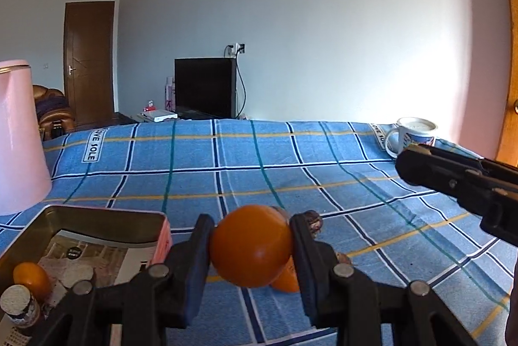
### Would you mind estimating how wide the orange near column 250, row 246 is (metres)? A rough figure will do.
0.03

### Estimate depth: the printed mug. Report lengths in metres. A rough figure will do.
0.45

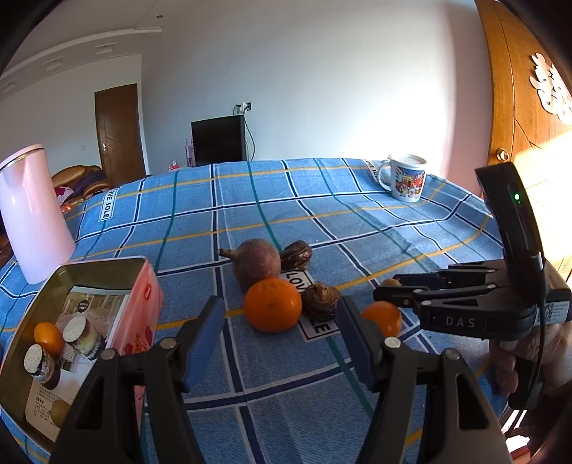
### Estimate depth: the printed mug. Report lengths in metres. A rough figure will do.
0.38

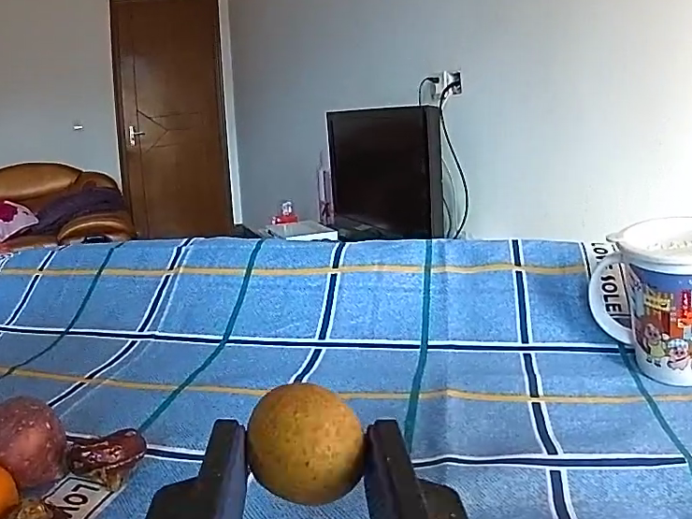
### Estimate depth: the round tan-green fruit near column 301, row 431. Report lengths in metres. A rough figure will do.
0.11

